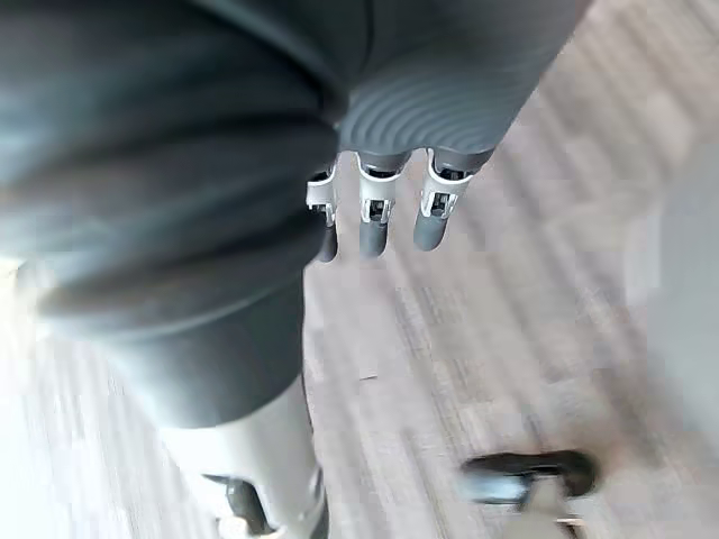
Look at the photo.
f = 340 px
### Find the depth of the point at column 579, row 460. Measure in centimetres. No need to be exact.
49 centimetres.

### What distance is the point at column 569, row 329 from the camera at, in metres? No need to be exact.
0.52 metres.

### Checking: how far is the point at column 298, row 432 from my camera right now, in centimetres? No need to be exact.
7 centimetres.

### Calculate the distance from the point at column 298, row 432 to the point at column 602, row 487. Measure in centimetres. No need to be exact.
62 centimetres.

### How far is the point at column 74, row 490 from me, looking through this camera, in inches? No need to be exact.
43 inches.

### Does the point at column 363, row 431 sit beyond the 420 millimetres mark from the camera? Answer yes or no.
Yes.

